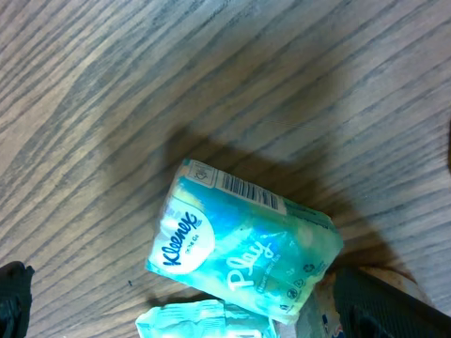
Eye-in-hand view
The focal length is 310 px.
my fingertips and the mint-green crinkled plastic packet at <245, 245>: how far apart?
Roughly 4.0 centimeters
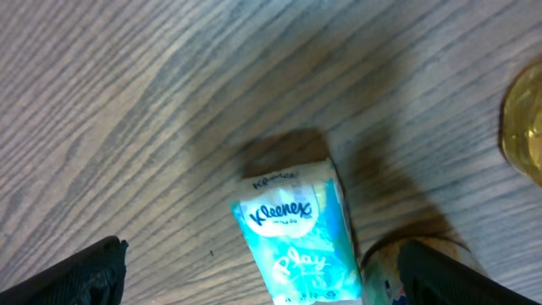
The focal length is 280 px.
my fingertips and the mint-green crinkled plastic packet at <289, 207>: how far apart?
Roughly 3.6 centimeters
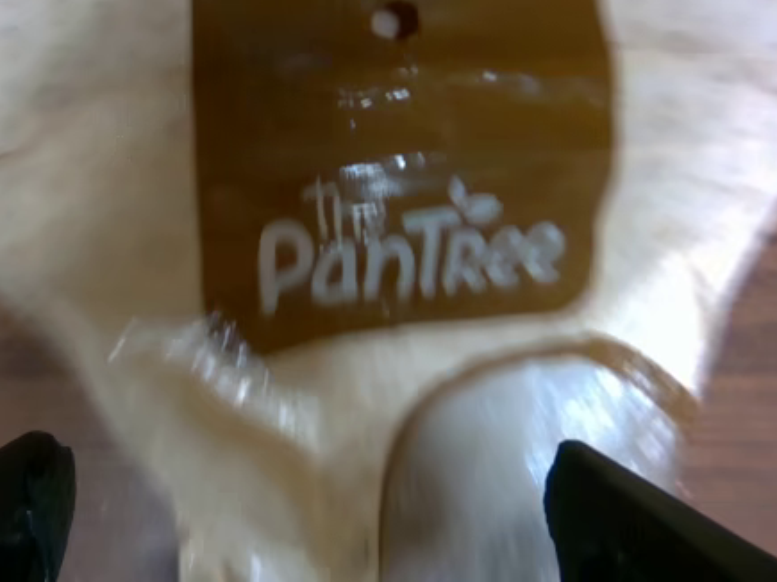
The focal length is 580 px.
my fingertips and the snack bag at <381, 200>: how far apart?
Roughly 5.2 centimeters
